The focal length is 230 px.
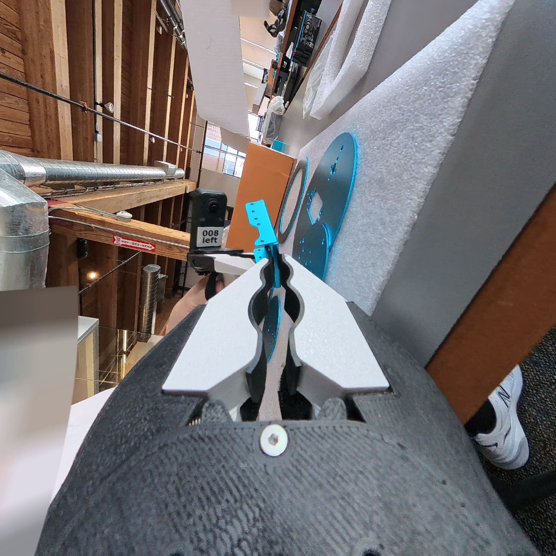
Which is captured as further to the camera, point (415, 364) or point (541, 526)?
point (541, 526)

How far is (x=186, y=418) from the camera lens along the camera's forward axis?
0.06 metres

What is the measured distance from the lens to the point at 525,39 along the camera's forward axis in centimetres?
6.5

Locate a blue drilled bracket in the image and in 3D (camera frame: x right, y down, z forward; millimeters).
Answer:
(261, 234), at (-9, -25, 133)

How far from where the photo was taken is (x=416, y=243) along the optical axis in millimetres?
87

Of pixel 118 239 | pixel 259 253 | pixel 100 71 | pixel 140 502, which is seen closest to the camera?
pixel 140 502

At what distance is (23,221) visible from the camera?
183.0cm

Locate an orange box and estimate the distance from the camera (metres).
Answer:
[261,192], 0.435 metres

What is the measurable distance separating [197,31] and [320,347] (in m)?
0.49

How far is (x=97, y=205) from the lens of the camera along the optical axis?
3.26 meters

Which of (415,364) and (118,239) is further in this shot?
(118,239)

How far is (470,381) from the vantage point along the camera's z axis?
75mm

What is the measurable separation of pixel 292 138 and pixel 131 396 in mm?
542

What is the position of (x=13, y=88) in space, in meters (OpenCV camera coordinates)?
(-2.863, -2.057, 2.528)

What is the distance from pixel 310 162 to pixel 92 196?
13.671 feet

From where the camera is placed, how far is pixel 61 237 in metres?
3.22

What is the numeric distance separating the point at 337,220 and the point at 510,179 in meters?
0.10

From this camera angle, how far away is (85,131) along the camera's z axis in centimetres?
341.4

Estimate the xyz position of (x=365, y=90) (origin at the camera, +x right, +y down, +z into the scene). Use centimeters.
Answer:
(6.4, -13.6, 17.0)
